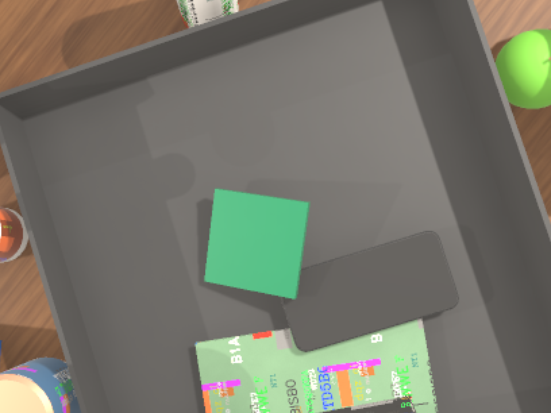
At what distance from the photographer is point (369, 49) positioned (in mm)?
654

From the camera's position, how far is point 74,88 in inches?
24.02

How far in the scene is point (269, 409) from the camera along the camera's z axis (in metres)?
0.61

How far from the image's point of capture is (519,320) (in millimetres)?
637

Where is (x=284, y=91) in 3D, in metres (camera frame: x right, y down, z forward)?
(0.006, -0.105, 0.649)

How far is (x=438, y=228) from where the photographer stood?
642 mm

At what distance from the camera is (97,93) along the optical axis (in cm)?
64.5

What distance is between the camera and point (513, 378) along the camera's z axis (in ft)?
2.07

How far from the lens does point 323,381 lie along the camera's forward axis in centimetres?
61.8

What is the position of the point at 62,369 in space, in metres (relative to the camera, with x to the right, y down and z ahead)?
(-0.187, 0.143, 0.596)

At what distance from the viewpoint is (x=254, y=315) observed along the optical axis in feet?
2.07

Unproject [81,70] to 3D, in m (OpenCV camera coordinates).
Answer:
(-0.161, -0.112, 0.574)
